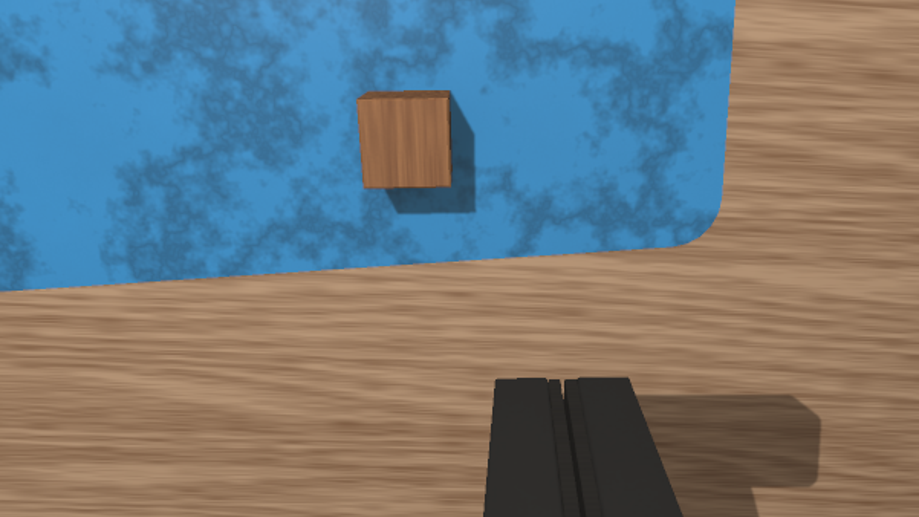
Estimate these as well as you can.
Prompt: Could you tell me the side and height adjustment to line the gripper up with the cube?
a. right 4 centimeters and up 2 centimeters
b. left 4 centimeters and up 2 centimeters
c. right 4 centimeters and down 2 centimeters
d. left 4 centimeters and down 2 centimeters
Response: b

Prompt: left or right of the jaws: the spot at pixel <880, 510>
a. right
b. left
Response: a

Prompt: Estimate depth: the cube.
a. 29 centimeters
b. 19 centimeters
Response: b

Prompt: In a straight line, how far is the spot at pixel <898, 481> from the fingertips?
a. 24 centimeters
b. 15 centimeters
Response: a

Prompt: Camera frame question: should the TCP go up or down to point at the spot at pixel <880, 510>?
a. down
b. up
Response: a

